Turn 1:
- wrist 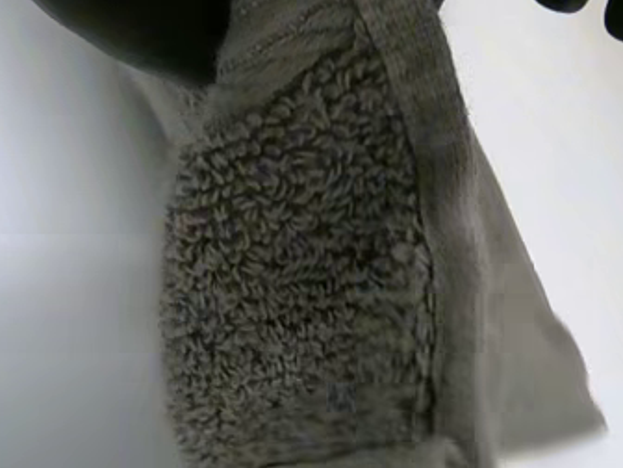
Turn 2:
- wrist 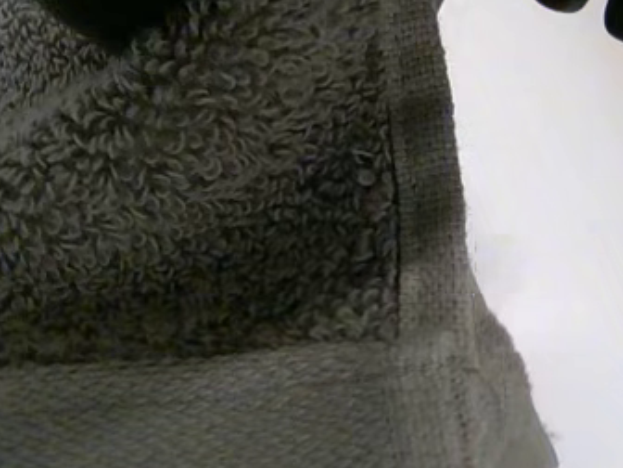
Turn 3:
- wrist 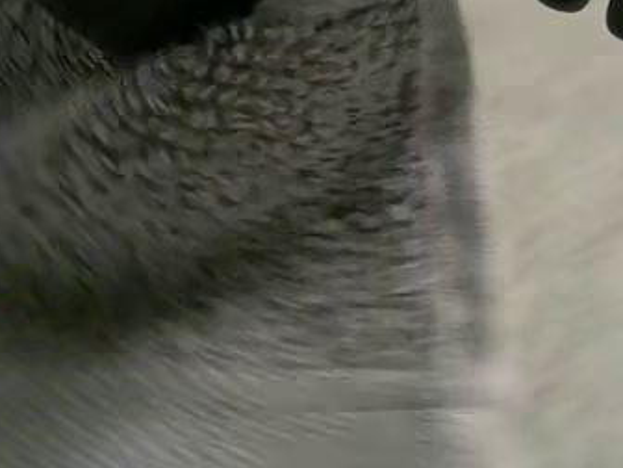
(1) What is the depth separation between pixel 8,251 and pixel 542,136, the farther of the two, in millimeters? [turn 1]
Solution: 233 mm
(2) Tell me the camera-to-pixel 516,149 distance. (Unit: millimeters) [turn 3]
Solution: 599 mm
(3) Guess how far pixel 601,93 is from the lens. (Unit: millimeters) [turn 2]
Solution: 510 mm
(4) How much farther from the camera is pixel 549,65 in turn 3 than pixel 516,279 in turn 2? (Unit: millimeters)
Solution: 236 mm
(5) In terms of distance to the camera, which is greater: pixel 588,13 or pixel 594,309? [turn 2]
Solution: Pixel 588,13
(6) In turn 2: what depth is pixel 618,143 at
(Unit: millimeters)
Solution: 490 mm
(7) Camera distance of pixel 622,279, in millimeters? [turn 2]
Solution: 424 mm
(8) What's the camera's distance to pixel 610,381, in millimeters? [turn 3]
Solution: 546 mm
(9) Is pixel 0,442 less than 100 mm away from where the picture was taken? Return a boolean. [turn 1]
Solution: False
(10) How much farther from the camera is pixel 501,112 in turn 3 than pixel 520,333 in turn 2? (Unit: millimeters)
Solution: 247 mm
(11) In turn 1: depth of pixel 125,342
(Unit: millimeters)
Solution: 306 mm
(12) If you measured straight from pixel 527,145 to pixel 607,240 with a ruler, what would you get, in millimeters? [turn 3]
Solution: 100 mm
